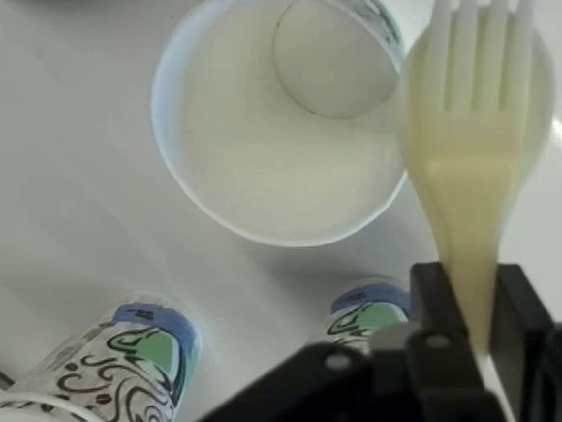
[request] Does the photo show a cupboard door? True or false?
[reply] false
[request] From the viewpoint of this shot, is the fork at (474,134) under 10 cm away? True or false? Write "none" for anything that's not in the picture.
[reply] false
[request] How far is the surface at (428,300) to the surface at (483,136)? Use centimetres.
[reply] It comes to 5.1 cm.
